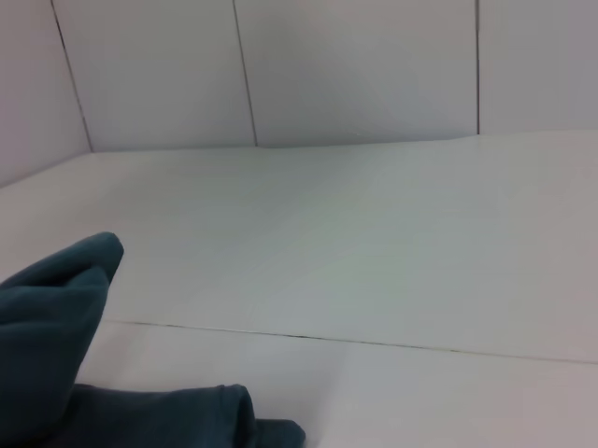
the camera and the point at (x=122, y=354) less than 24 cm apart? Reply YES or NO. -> NO
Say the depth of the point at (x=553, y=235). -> 53.4 cm
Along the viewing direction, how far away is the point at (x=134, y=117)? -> 110.9 cm
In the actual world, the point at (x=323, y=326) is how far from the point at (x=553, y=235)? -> 24.8 cm
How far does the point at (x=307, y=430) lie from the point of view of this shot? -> 33.3 cm
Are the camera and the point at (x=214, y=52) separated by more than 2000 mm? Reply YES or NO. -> NO
